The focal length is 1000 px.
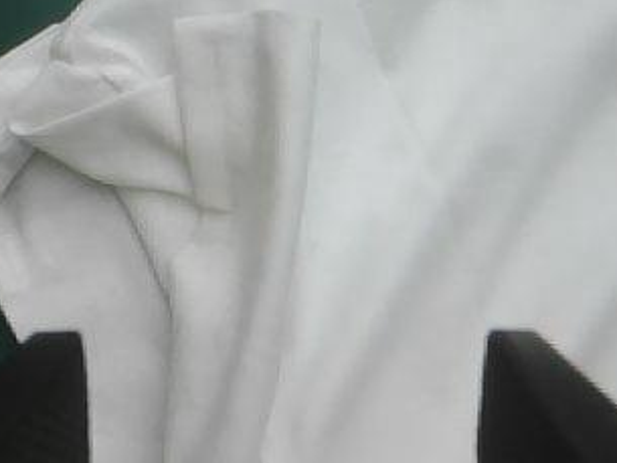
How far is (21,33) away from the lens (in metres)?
0.348

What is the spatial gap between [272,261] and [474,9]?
122 millimetres

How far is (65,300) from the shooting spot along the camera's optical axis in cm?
33.9

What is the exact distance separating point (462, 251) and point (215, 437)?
0.103 m

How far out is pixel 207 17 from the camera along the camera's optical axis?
1.049ft

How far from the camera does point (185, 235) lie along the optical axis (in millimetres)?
337

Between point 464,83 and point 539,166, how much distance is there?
3.9cm

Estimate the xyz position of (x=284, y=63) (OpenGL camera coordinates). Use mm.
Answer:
(-8, 53, -314)

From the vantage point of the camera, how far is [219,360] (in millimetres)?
318

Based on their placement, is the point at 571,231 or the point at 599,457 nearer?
the point at 599,457

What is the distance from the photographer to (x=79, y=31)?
316 mm

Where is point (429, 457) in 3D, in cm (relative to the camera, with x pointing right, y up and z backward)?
(3.9, -7.4, -33.8)

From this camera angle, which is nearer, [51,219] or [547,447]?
[547,447]

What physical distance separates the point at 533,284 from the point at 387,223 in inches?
2.14

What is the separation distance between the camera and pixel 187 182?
334 mm

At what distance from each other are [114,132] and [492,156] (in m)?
0.130

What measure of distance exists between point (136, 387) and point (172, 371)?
0.058 feet

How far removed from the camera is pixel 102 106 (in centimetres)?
31.6

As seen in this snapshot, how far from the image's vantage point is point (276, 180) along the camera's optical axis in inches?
12.45

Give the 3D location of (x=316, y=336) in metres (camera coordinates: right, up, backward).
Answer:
(0.003, -0.034, -0.331)

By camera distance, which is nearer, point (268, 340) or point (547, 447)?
point (547, 447)
